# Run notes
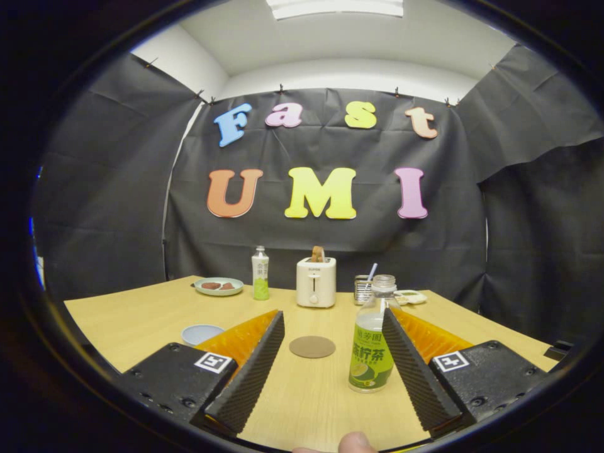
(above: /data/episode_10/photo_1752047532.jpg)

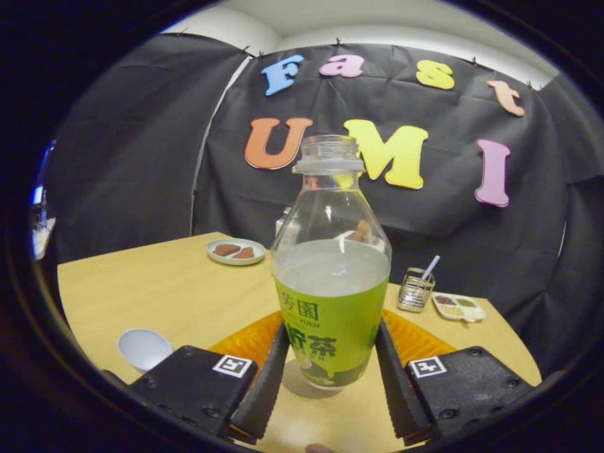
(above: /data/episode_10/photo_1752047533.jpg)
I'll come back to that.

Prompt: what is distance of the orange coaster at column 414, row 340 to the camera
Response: That's 8.5 centimetres.

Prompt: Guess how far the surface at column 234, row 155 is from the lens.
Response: 93.4 centimetres from the camera.

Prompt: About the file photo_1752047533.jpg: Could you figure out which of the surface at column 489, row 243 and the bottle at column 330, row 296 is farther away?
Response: The surface at column 489, row 243.

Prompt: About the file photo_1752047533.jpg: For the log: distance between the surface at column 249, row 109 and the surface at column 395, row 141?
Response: Best guess: 79.3 centimetres.

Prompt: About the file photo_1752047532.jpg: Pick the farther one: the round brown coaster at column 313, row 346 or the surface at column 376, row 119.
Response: The surface at column 376, row 119, I'd say.

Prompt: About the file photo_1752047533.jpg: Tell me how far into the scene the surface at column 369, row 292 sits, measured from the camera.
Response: Depth: 8.8 centimetres.

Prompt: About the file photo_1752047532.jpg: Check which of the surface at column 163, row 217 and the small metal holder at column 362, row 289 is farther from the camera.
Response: The surface at column 163, row 217, it's more distant.

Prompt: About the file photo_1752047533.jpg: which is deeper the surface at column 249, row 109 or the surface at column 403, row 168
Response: That would be the surface at column 249, row 109.

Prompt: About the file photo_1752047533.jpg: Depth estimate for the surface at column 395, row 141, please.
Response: Roughly 62.7 centimetres from the viewpoint.

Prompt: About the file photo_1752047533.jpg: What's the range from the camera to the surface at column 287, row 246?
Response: It's 9.9 centimetres away.

